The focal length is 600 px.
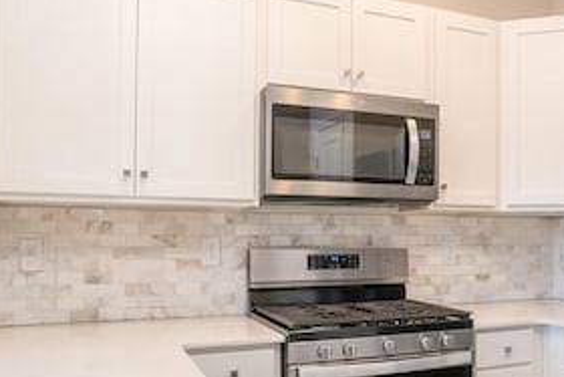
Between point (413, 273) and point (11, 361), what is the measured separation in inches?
70.9

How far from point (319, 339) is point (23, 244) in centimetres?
122

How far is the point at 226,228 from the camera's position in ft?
8.98

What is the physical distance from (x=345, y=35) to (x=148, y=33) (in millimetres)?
780

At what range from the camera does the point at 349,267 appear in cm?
277

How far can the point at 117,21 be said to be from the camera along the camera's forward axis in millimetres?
2389

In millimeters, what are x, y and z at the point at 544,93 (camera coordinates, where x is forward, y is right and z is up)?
(2727, 1251, 453)

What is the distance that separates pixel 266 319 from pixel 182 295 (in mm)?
411

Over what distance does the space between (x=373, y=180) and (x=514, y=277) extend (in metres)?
1.21

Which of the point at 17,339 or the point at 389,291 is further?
the point at 389,291

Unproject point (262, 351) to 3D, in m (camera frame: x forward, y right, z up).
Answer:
(2.14, -0.06, -0.58)

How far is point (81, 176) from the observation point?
2.31 metres

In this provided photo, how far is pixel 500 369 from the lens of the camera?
2379 mm

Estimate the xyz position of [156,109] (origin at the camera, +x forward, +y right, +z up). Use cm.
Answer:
(240, -44, 28)

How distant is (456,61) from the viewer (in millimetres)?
2764

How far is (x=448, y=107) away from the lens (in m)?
2.73

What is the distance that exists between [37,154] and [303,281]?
1.14 meters

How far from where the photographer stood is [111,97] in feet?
7.76

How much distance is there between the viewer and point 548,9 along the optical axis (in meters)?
3.37
